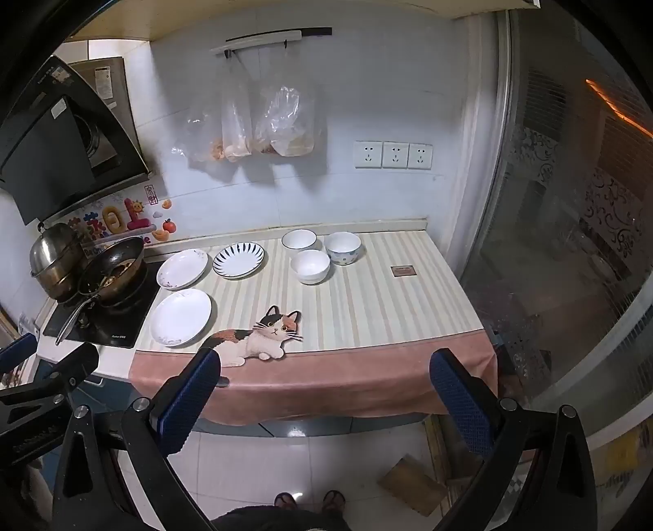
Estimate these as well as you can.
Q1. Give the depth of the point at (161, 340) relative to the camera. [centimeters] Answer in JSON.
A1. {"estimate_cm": 59}

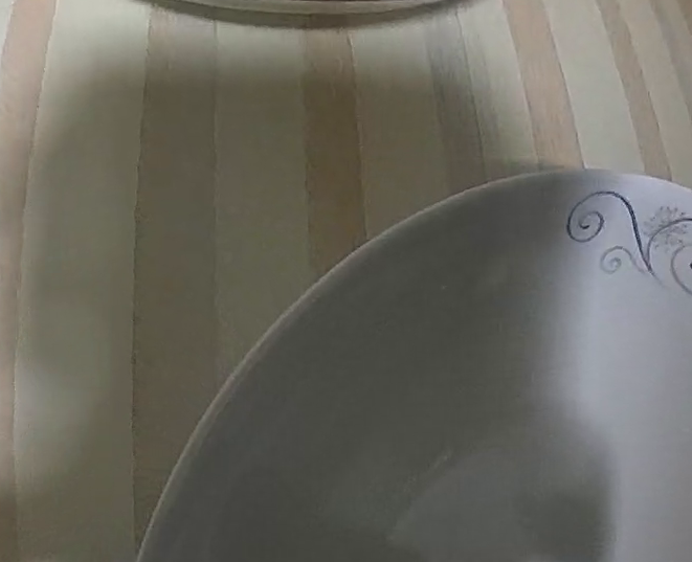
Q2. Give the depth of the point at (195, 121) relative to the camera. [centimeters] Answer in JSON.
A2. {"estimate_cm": 20}

